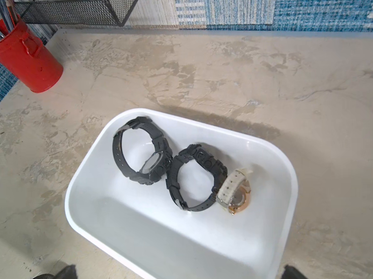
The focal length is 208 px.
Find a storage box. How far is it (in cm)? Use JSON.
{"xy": [291, 188], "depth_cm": 19.1}
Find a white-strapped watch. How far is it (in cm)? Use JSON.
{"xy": [234, 188], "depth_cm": 21.5}
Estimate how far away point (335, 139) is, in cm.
26.8
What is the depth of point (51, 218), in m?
0.332
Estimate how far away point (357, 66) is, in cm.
30.5
